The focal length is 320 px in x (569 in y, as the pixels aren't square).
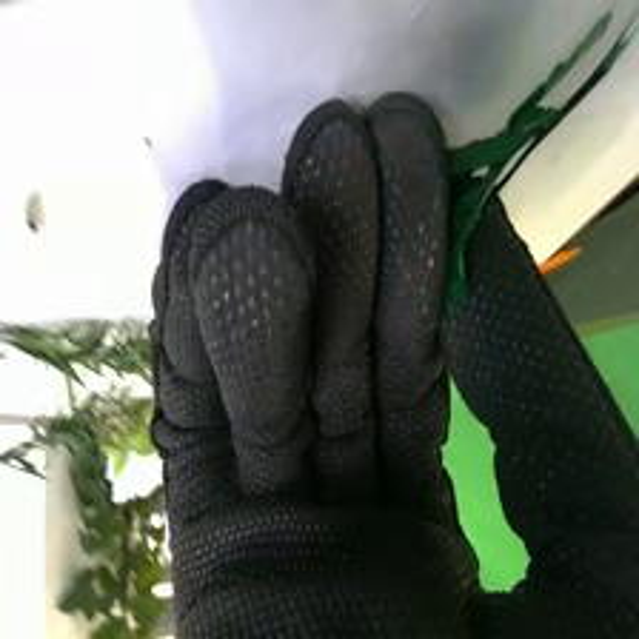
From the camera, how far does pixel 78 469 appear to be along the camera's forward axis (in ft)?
8.394

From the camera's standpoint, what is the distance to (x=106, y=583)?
2.503 meters

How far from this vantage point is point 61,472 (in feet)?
7.965

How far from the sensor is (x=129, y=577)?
258.2 cm

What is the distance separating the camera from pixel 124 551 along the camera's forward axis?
2.600 meters

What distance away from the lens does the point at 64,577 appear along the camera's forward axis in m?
2.362

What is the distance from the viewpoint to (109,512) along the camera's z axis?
261.4cm

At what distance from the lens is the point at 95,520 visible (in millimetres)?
2543
